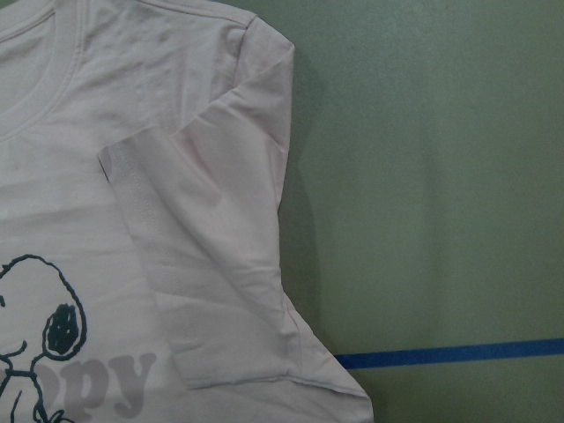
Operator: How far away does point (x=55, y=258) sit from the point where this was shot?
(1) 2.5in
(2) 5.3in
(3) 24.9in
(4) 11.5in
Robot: (4)
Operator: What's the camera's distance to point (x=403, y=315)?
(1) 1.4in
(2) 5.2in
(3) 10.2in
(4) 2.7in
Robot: (3)
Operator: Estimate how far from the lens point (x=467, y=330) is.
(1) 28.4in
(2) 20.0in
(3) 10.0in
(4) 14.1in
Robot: (3)
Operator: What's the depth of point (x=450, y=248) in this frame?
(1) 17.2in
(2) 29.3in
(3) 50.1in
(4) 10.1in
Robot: (4)
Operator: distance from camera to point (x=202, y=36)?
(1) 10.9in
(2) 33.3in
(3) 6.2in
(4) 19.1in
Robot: (1)
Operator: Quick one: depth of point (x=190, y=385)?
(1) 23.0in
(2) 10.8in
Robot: (2)
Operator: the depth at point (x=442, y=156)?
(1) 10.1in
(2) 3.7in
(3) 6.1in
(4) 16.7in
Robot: (1)
